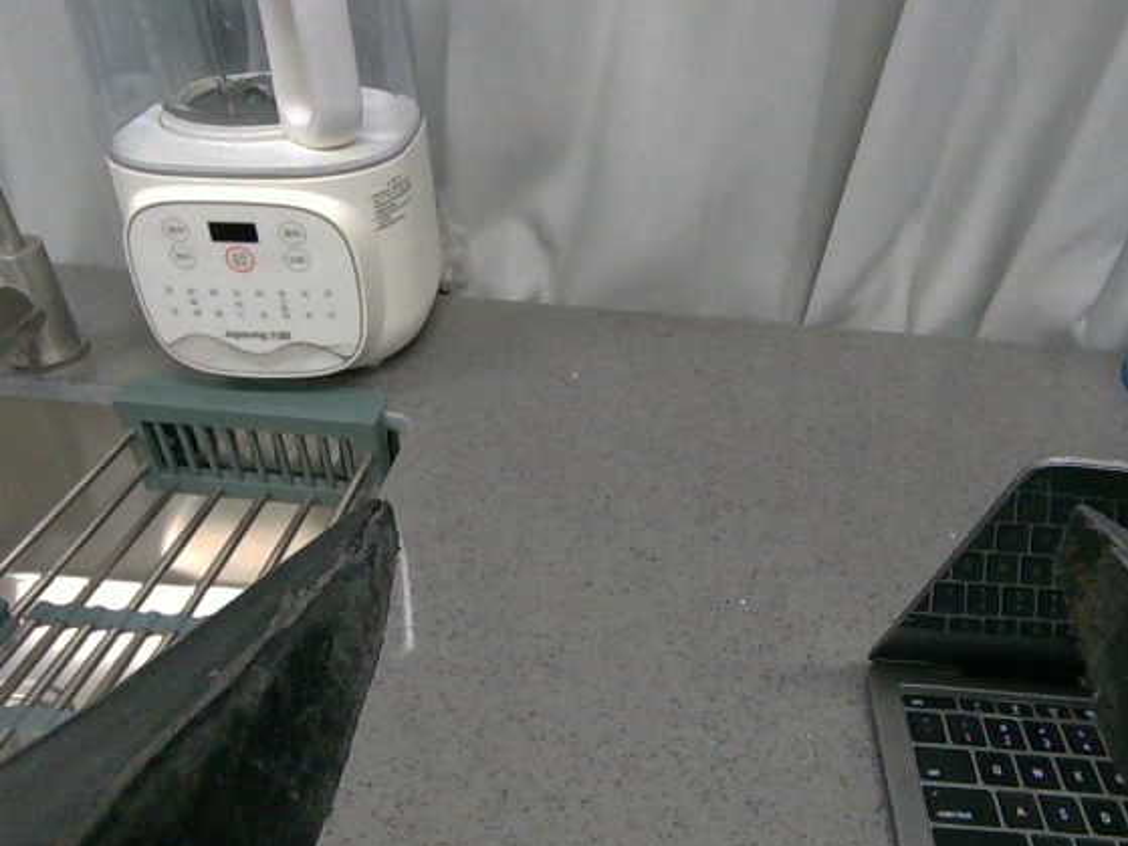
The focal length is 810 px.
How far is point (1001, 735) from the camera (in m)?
0.389
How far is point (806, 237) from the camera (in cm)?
69.8
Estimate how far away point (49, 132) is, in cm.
67.6
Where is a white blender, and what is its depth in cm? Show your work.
Location: (267, 142)
Edges: (106, 143), (413, 98)
Apparent size = √((413 - 106)² + (143 - 98)²) = 310 px
Real size ≈ 20.9 cm
Distance from the camera = focal length × real size / apparent size = 810 × 20.9 / 310 = 54.6 cm
